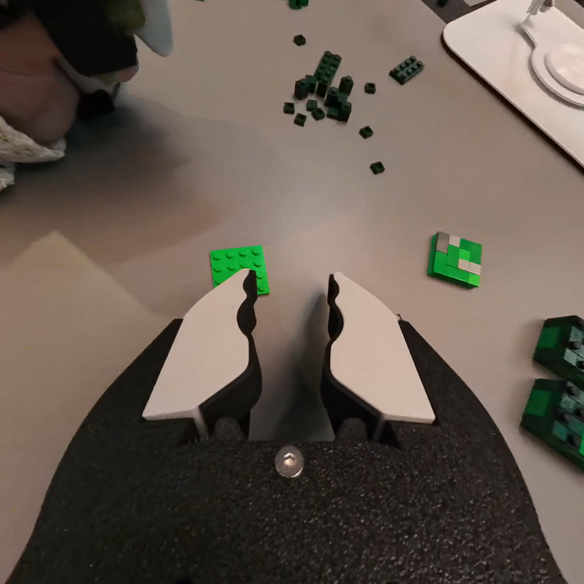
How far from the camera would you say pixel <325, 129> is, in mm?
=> 192 mm
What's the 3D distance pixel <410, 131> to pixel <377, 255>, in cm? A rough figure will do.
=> 12 cm
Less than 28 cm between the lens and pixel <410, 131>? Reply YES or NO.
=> YES
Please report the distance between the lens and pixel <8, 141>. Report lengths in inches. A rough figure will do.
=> 5 in
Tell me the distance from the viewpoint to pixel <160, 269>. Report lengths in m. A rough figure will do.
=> 0.15 m
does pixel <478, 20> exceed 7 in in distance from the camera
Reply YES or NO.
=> YES
